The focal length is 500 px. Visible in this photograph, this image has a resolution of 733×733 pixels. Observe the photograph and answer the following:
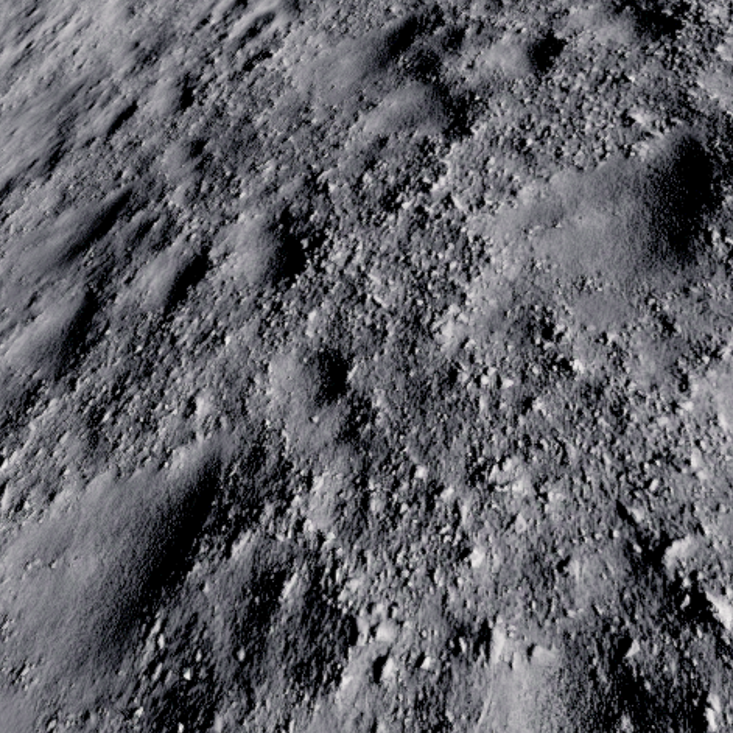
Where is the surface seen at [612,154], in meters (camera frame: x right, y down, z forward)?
(1.93, -1.66, 3.66)

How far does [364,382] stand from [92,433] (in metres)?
2.22

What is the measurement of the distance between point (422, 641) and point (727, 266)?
9.05 feet

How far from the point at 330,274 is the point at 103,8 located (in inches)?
375

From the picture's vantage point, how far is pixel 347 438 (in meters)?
3.21

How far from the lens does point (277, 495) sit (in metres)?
3.17

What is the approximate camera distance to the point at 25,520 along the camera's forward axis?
3.78m

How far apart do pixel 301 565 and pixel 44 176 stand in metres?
6.84

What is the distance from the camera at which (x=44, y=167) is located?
7.07 m

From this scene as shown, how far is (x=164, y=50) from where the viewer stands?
7756 mm

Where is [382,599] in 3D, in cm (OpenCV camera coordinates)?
(9, 117, 267)

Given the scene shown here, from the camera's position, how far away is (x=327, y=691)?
255 cm

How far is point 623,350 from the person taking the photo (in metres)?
2.87

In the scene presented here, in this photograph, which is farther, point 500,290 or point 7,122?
point 7,122

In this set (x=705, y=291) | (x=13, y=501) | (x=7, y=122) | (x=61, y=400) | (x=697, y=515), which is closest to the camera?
(x=697, y=515)

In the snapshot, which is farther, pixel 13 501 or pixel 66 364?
pixel 66 364

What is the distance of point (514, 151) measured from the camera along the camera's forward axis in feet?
13.3

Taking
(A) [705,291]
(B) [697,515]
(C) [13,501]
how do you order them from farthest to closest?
1. (C) [13,501]
2. (A) [705,291]
3. (B) [697,515]

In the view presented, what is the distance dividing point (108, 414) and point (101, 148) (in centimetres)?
462

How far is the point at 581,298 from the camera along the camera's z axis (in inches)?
123

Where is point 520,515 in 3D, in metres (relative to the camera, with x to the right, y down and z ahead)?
(0.81, 0.76, 2.62)

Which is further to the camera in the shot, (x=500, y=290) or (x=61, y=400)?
(x=61, y=400)

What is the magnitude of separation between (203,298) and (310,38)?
4.49 metres
